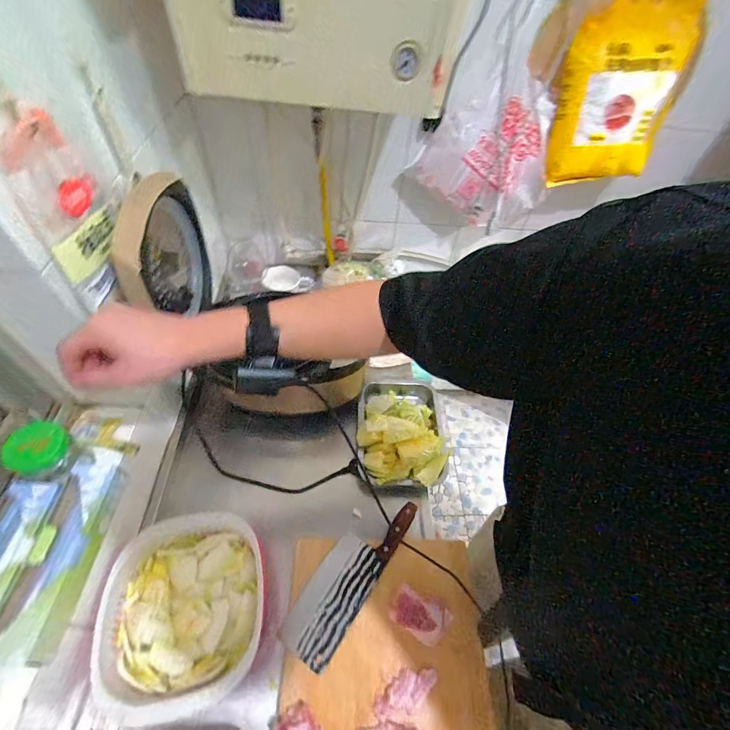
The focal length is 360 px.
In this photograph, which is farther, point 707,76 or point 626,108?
point 707,76

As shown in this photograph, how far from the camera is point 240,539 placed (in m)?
0.64

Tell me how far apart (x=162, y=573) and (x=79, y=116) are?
67.6cm

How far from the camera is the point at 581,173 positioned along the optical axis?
3.146 feet

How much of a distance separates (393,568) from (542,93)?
1086 mm

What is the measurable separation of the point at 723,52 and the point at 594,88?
1.430 feet

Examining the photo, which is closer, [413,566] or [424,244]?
[413,566]

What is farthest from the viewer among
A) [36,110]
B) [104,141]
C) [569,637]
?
[104,141]

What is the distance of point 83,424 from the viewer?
0.59 meters

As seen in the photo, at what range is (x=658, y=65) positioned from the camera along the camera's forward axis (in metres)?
0.84

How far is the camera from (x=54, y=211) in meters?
0.42

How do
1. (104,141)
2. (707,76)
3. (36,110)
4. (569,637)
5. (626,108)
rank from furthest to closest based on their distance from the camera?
(707,76) → (626,108) → (104,141) → (569,637) → (36,110)

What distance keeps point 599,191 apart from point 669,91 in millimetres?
294

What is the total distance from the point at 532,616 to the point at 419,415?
42.6 centimetres

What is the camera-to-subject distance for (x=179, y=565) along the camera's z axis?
0.61 m

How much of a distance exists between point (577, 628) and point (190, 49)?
92.9 centimetres

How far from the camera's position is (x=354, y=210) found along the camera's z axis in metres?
1.05

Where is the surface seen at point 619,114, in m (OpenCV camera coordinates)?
(0.607, -0.597, 0.860)

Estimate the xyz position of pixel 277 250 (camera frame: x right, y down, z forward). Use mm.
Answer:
(-272, -355, 1121)

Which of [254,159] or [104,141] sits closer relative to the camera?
[104,141]

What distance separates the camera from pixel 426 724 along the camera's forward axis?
53.7 centimetres

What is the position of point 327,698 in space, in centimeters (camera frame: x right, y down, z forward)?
(-5.8, 51.5, 55.8)

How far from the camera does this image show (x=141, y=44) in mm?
612
